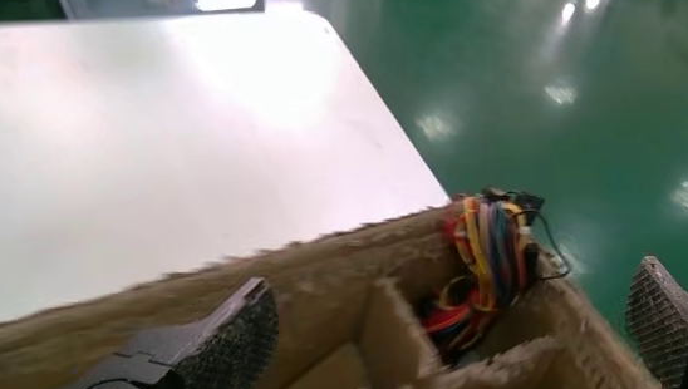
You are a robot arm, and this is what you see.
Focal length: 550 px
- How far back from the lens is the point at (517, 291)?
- Approximately 314 millimeters.
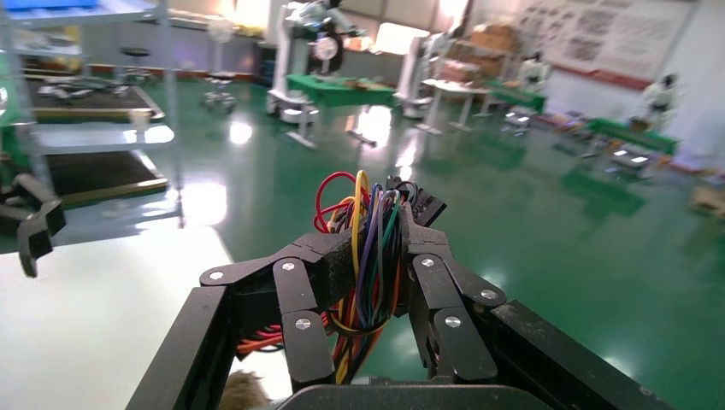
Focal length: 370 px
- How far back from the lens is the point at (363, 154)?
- Approximately 4038 millimeters.
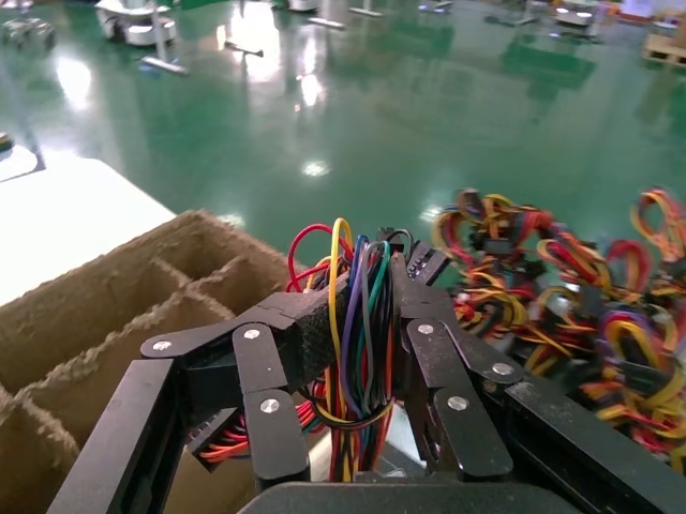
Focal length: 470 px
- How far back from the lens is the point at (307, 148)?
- Approximately 2898 millimeters.
